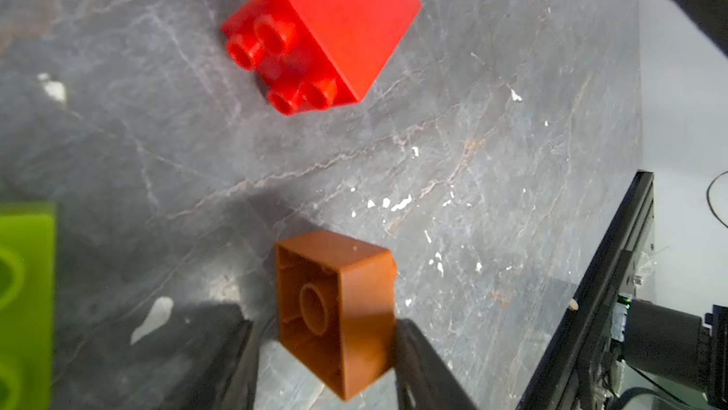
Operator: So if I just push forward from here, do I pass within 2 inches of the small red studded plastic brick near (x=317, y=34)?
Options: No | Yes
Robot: No
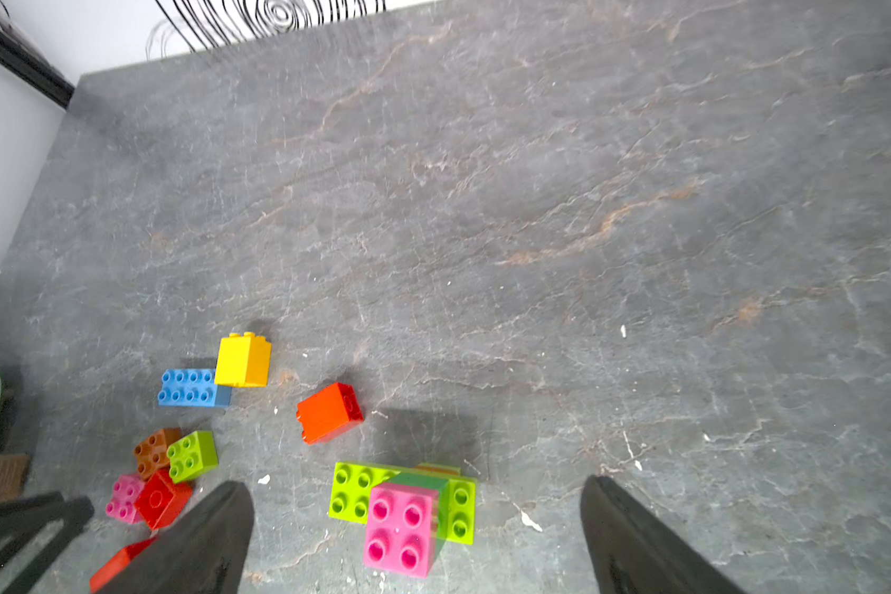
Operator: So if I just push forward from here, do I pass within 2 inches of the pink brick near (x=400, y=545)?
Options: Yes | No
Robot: No
